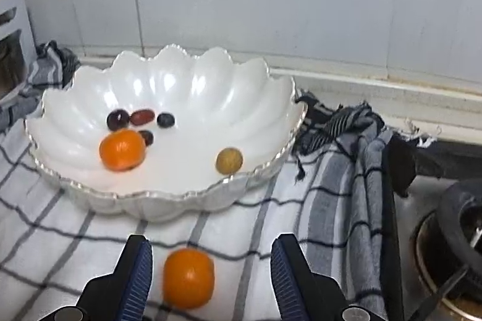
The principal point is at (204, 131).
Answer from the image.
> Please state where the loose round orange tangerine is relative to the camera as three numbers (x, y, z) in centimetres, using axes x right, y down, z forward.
(-1.6, 9.2, 24.5)
